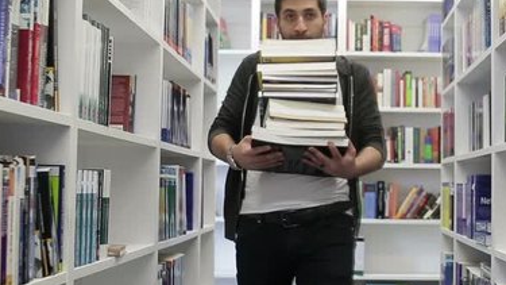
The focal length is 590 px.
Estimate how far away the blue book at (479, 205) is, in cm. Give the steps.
Edges: (481, 174), (482, 243)
Real span: about 27.6 cm
Span in the image = sqrt((482 - 481)^2 + (243 - 174)^2) = 69 px
Depth = focal length * real span / span in the image = 590 * 27.6 / 69 = 236.0 cm
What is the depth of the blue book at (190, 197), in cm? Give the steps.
Edges: (189, 171), (190, 230)
Real span: about 27.2 cm
Span in the image = sqrt((190 - 189)^2 + (230 - 171)^2) = 59 px
Depth = focal length * real span / span in the image = 590 * 27.2 / 59 = 272.0 cm
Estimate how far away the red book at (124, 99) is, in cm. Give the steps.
Edges: (125, 74), (123, 130)
Real span: about 18.8 cm
Span in the image = sqrt((125 - 123)^2 + (130 - 74)^2) = 56 px
Depth = focal length * real span / span in the image = 590 * 18.8 / 56 = 198.1 cm
